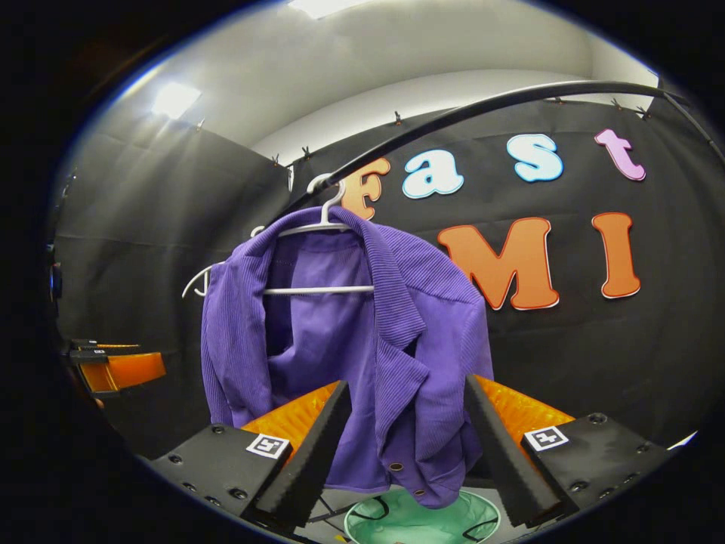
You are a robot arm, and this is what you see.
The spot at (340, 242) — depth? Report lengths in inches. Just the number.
13.8
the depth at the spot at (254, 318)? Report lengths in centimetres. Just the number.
30.4
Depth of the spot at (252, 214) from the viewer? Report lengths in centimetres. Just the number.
101.3
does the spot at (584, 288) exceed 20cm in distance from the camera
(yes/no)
Yes.
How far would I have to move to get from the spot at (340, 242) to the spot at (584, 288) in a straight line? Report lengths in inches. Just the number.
28.4
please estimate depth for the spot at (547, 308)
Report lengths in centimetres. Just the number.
56.6
